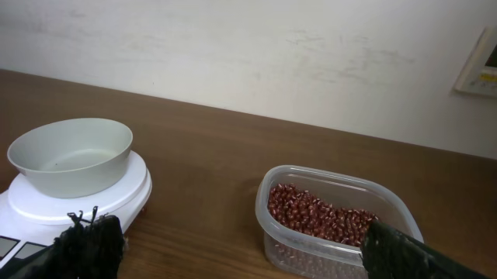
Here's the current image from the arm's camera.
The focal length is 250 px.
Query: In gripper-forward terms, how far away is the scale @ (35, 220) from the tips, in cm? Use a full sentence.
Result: Depth-wise, along the approach, the scale @ (35, 220) lies in front of the fingers by 12 cm.
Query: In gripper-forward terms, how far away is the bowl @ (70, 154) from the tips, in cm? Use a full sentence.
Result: Depth-wise, along the approach, the bowl @ (70, 154) lies in front of the fingers by 22 cm.
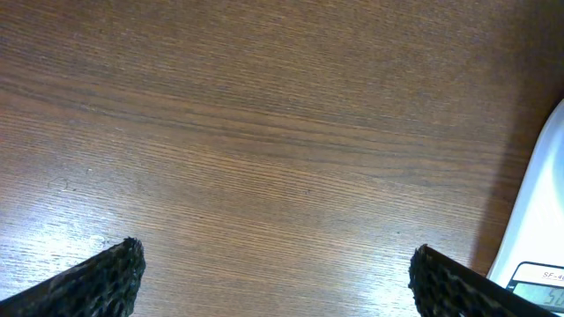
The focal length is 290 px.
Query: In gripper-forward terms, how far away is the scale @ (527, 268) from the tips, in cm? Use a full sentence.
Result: Depth-wise, along the approach, the scale lies in front of the fingers by 8 cm.
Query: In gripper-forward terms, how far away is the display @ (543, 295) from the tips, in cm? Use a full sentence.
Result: Depth-wise, along the approach, the display @ (543, 295) lies in front of the fingers by 8 cm.
